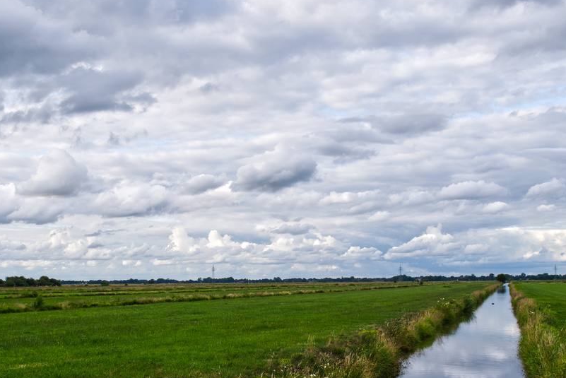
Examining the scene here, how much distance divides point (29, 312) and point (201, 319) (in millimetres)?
18140

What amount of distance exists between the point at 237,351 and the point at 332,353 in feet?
11.9

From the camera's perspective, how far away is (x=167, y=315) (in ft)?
142

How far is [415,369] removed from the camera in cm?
2541

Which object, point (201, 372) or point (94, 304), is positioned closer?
point (201, 372)

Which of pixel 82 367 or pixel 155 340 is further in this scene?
pixel 155 340

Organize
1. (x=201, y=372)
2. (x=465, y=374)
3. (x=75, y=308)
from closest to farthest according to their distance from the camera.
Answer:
(x=201, y=372)
(x=465, y=374)
(x=75, y=308)

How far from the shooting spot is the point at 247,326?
34.2 m

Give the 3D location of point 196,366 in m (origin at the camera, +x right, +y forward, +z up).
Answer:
(-2.72, 18.52, -5.63)

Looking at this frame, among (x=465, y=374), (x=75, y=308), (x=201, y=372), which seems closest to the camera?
(x=201, y=372)

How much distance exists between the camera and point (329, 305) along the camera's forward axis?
59555 mm

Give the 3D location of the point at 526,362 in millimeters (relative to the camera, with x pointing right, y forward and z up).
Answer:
(10324, 24854, -7389)

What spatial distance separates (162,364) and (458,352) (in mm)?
17716

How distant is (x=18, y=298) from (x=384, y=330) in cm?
5291

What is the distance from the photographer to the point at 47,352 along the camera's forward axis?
857 inches

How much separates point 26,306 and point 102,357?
37532 millimetres

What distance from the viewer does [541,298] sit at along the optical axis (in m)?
73.2

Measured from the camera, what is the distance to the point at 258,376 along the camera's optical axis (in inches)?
635

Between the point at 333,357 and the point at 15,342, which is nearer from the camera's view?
the point at 333,357

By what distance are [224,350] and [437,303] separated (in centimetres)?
4255

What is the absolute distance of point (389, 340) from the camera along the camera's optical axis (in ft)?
90.7

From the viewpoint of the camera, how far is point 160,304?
63.0 metres

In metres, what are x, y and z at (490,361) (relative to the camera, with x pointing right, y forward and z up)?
(9.69, 27.48, -8.13)
